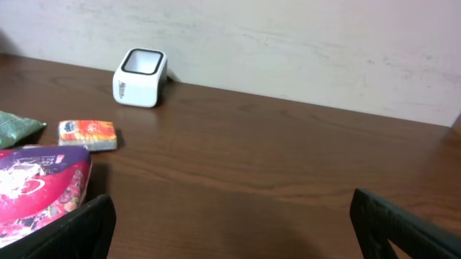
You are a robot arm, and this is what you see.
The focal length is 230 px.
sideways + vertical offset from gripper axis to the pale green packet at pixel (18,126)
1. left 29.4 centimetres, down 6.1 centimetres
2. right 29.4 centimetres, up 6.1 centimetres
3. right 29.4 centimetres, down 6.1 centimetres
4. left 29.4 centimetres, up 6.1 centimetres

1. left 29.4 centimetres, down 6.1 centimetres

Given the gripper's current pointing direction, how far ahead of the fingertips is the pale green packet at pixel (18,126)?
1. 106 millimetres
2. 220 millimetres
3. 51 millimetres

2. 220 millimetres

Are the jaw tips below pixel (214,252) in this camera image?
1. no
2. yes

1. no

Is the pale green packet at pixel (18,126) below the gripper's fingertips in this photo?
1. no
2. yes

1. no

